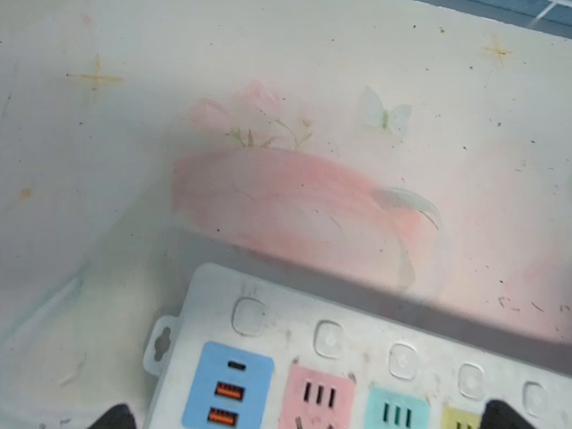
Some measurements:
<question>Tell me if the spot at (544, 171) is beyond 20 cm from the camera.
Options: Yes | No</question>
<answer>Yes</answer>
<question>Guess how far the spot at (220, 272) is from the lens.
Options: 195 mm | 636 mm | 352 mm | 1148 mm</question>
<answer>195 mm</answer>
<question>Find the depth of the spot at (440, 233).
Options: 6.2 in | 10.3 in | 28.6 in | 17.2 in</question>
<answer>10.3 in</answer>
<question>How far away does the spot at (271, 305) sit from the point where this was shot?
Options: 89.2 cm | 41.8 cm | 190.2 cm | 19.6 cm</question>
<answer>19.6 cm</answer>
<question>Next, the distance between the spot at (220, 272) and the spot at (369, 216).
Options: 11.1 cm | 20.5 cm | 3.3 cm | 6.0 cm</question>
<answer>11.1 cm</answer>
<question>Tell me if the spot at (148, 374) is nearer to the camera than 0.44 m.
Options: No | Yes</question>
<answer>Yes</answer>
